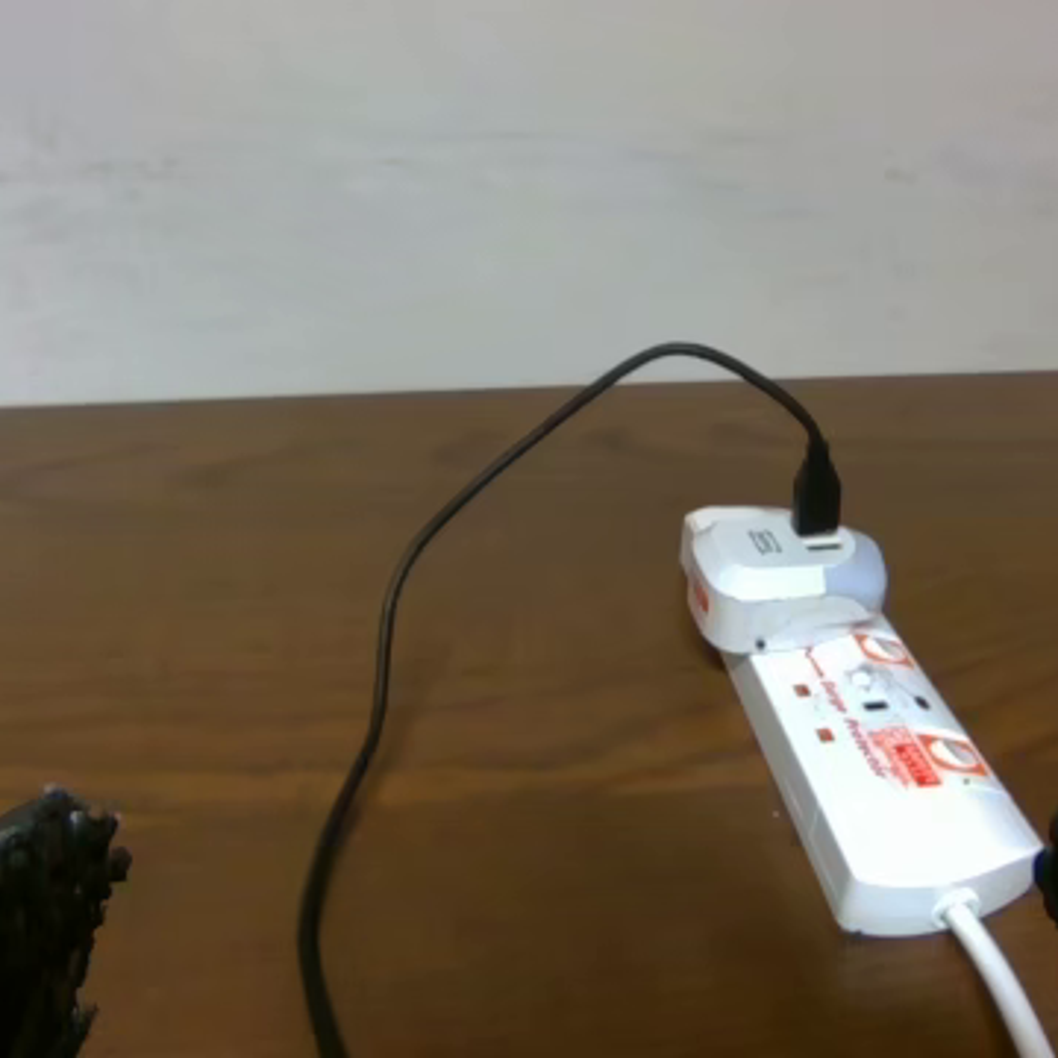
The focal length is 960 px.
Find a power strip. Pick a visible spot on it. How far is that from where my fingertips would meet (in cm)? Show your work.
Where the fingertips would meet: at (544, 874), depth ≈ 9.5 cm
Power strip: at (918, 836), depth ≈ 27.8 cm
Forward = object depth - fingertip depth = 27.8 - 9.5 = 18.3 cm
Right of the fingertips ≈ 10.9 cm
Down from the fingertips ≈ 5.7 cm
Distance = √(forward² + right² + down²) = √(18.3² + 10.9² + 5.7²) = 22.0 cm
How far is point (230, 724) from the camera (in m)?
0.355
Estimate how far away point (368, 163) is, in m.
0.549
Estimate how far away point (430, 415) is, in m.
0.591
